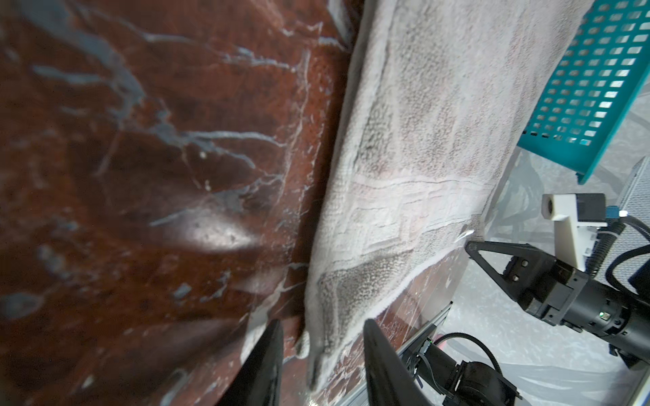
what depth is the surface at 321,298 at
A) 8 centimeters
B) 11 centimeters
B

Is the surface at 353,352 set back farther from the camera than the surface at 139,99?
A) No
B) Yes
B

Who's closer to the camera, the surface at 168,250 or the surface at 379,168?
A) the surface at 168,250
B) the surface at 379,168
A

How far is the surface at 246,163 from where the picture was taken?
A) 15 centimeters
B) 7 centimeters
B

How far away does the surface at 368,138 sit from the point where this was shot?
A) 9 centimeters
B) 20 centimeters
A

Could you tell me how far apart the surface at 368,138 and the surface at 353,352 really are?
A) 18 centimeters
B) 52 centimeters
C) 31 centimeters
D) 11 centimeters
A

